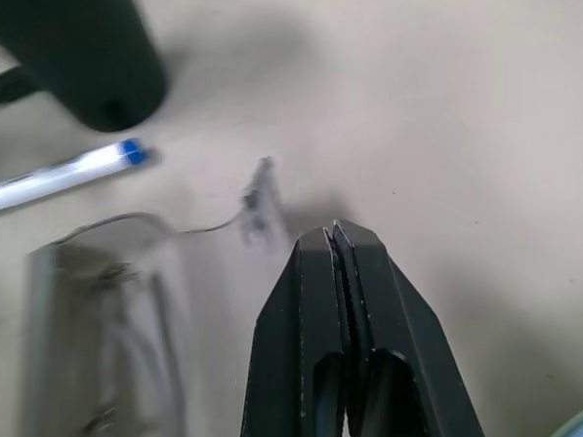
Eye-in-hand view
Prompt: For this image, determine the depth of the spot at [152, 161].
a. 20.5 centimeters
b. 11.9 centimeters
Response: a

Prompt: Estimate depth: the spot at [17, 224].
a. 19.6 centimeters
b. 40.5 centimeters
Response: a

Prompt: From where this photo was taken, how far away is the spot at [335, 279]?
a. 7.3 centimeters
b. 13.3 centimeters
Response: a

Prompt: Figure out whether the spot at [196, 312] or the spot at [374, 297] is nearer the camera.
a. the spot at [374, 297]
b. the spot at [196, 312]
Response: a

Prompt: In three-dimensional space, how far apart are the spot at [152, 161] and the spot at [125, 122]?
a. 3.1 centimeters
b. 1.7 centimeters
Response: a

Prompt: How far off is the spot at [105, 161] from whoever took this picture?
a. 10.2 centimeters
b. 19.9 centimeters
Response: b

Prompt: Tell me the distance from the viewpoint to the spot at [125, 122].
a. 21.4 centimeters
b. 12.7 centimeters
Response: a

